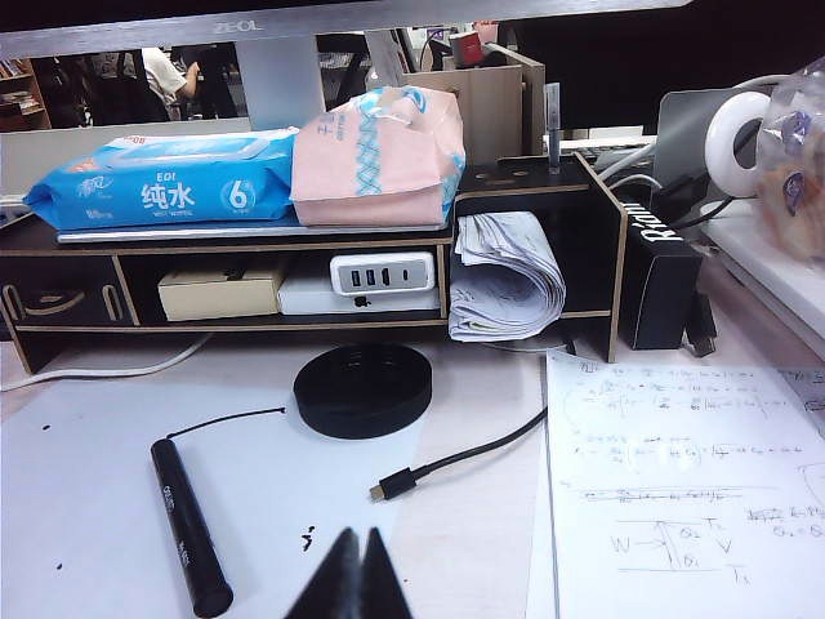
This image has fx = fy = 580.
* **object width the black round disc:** 0.097 metres
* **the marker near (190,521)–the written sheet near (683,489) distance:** 0.269 metres
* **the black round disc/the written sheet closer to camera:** the written sheet
